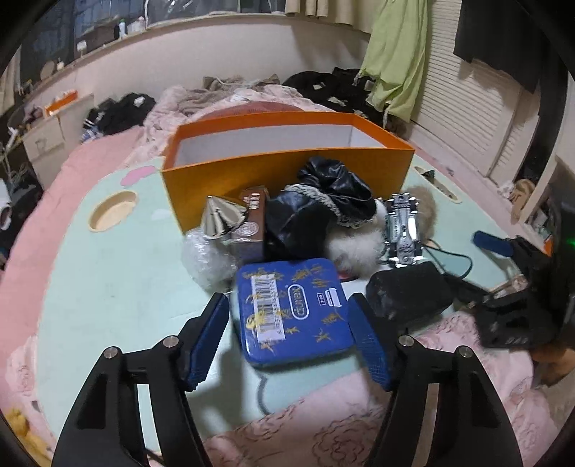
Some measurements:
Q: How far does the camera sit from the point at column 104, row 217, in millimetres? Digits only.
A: 208
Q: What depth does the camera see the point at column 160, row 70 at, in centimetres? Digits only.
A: 84.9
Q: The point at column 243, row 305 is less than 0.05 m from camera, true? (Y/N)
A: N
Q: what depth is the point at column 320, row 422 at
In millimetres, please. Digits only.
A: 82
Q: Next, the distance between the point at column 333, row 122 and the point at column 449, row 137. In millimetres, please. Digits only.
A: 879
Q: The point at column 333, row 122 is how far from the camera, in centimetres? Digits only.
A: 27.4
